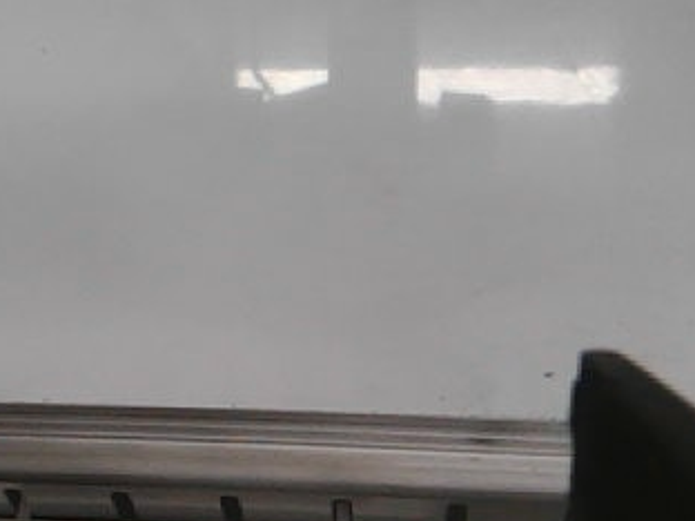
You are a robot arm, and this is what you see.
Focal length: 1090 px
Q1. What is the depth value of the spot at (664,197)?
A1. 10.3 in

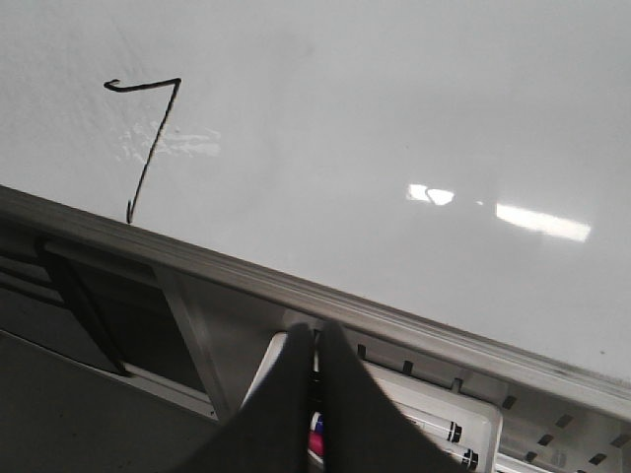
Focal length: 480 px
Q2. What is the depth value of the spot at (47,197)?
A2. 13.6 in

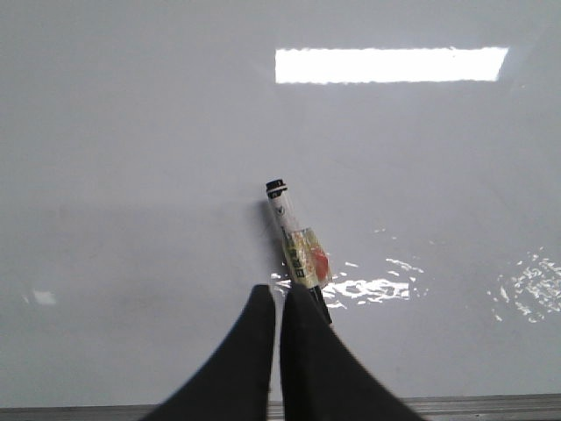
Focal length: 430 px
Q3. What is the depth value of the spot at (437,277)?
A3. 13.0 in

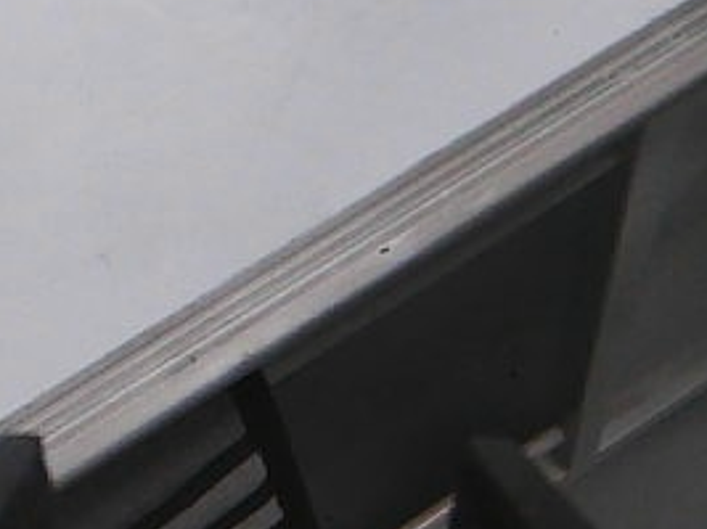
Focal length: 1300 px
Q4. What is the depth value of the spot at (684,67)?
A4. 12.3 in

